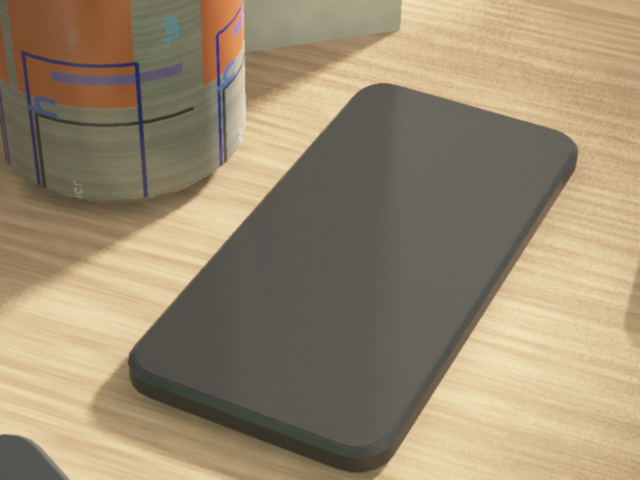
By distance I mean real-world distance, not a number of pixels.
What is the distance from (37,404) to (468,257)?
0.12 metres

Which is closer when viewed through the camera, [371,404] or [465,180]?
[371,404]

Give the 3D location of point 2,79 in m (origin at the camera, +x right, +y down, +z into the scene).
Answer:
(-0.089, -0.045, 0.438)

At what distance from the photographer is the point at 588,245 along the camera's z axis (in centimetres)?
44.4

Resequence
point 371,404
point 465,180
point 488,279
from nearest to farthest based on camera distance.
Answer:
point 371,404 → point 488,279 → point 465,180

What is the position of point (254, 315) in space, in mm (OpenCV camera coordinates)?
(-17, 20, 406)

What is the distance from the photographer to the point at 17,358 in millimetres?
404

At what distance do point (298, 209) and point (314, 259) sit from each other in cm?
2.2

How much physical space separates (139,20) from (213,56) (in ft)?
0.10

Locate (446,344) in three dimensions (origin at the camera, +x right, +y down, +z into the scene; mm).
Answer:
(32, 27, 399)

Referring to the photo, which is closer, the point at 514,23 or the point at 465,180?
the point at 465,180

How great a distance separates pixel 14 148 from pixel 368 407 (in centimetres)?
13.9

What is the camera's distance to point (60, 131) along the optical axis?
17.13 inches

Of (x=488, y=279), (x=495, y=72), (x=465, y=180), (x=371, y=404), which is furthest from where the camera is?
(x=495, y=72)

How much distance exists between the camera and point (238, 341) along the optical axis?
1.307 feet

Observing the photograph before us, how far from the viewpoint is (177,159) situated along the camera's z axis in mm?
445

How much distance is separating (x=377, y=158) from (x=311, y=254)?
49 mm

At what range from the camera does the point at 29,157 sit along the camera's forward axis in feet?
1.47

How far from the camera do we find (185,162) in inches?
17.63

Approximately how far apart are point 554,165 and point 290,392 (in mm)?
122

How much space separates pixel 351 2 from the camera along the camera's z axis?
52.1 cm

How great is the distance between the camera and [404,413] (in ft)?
1.25
